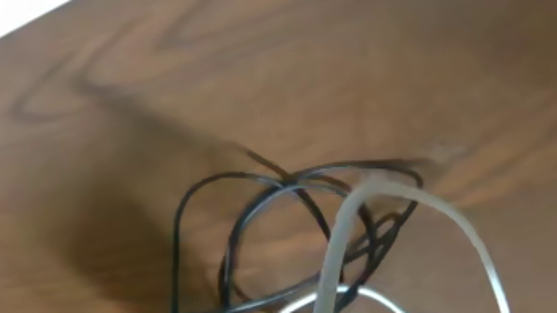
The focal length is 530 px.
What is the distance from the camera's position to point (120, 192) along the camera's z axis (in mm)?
509

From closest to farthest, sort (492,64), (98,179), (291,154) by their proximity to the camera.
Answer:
1. (492,64)
2. (291,154)
3. (98,179)

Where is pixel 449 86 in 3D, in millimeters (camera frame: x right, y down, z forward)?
(136, -55, 421)

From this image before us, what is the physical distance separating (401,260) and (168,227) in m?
0.212

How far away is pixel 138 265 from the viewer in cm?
48.1

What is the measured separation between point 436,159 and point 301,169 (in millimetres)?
111

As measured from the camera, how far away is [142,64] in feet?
1.770

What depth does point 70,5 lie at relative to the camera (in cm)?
59.7

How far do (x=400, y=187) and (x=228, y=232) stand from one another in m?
0.154

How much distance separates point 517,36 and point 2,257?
0.526 metres

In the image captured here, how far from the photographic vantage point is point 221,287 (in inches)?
17.52

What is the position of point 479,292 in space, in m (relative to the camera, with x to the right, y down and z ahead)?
(0.147, 0.099, 0.372)

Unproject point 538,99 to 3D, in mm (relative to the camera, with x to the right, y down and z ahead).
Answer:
(196, -42, 394)

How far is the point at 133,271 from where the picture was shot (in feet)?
1.577

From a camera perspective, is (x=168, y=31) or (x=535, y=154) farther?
(x=168, y=31)

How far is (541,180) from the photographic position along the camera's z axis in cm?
37.8

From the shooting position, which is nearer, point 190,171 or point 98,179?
point 190,171

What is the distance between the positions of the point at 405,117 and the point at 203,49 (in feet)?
0.681

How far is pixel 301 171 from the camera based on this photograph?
448 mm

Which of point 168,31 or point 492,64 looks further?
point 168,31

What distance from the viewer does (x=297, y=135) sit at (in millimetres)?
457

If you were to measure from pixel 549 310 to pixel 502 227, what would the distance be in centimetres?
6.5

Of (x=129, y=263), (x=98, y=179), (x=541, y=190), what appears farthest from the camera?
(x=98, y=179)
